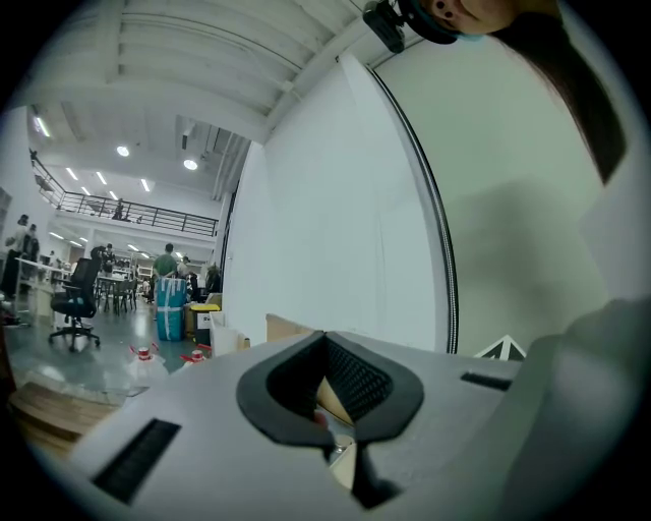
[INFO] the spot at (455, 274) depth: 36 cm
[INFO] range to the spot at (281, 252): 70 cm
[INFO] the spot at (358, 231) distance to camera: 38 cm
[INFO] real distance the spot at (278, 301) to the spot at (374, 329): 49 cm
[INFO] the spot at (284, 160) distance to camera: 89 cm
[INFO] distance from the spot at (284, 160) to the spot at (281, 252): 65 cm
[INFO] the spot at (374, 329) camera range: 30 cm
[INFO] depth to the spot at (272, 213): 88 cm
